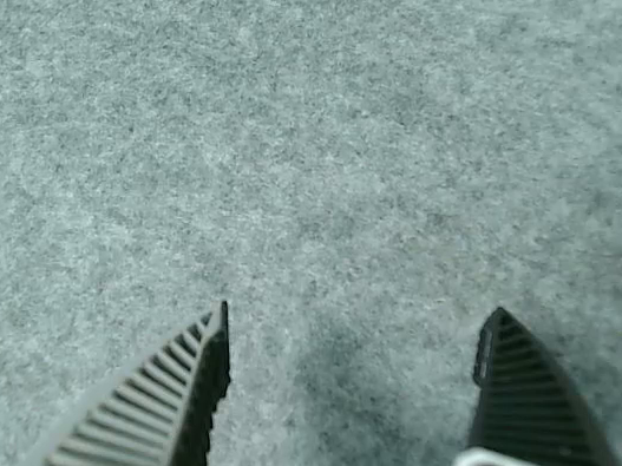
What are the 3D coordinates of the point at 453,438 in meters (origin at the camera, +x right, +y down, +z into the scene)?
(0.038, 0.055, 0.147)

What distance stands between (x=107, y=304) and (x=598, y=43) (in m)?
0.189

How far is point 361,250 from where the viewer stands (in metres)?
0.169

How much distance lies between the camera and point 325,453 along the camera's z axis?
148 mm

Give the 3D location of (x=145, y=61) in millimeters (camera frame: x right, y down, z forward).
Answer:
(-65, -68, 207)

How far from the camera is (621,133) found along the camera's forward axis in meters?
0.176

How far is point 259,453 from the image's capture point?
0.491ft

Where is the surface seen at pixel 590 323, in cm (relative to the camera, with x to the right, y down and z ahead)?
(7.9, 2.6, 15.5)

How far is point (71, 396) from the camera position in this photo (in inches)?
6.29

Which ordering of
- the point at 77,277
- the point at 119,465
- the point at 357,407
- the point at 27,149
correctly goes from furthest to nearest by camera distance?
1. the point at 27,149
2. the point at 77,277
3. the point at 357,407
4. the point at 119,465

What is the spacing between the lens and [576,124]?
0.587ft

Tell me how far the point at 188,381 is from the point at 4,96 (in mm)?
172

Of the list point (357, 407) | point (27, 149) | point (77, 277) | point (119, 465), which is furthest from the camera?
point (27, 149)

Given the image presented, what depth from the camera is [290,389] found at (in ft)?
0.509

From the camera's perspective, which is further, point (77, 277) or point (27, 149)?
point (27, 149)

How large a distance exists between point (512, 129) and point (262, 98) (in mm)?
87

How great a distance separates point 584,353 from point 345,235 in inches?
2.95

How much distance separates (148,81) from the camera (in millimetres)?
203

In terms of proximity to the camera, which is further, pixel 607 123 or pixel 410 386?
pixel 607 123

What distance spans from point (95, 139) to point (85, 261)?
1.91 inches

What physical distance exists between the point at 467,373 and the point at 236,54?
14.0 cm

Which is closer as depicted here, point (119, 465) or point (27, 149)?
point (119, 465)

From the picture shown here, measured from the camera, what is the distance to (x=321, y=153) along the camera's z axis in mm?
184
